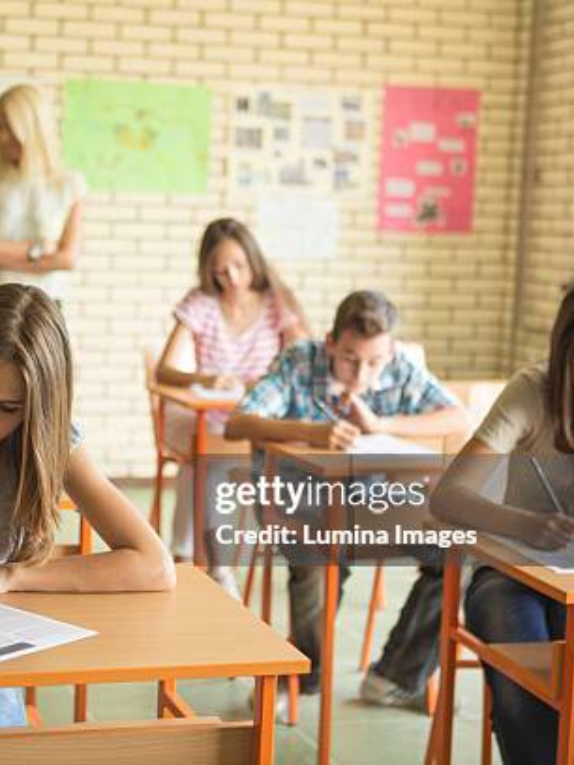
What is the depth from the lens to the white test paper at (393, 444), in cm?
419.5
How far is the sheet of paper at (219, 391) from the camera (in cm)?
530.9
